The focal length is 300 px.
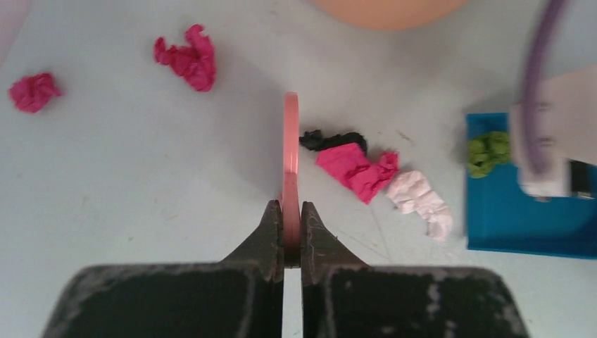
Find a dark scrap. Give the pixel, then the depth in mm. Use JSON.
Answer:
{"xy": [331, 139], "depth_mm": 294}

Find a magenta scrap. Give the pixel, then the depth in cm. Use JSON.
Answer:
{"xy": [355, 170], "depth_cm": 28.3}

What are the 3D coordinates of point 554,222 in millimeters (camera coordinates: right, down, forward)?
(233, 48, 275)

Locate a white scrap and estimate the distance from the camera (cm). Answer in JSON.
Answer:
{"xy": [421, 201], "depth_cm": 29.3}

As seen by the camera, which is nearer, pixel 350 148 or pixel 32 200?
pixel 350 148

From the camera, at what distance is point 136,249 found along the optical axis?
0.34 meters

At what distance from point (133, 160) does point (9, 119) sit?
0.536ft

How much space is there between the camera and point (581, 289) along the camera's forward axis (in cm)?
27.7

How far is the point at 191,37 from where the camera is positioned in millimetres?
284

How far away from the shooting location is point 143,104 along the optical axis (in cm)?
32.6

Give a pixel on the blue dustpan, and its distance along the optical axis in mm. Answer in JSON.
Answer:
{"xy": [520, 218], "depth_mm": 280}

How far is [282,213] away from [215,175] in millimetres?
218

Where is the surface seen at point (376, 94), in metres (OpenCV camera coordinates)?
(0.074, -0.073, 0.292)

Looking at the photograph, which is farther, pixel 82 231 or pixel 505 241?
pixel 82 231

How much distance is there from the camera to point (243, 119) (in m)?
0.31

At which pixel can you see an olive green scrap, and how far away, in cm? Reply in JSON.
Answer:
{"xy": [488, 153], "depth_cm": 25.8}

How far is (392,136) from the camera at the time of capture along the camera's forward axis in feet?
0.96

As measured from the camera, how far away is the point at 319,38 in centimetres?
29.6

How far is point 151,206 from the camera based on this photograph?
0.33 meters

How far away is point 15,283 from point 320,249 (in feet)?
1.51

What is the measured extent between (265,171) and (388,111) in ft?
0.45

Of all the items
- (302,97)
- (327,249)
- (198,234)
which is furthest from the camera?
(198,234)
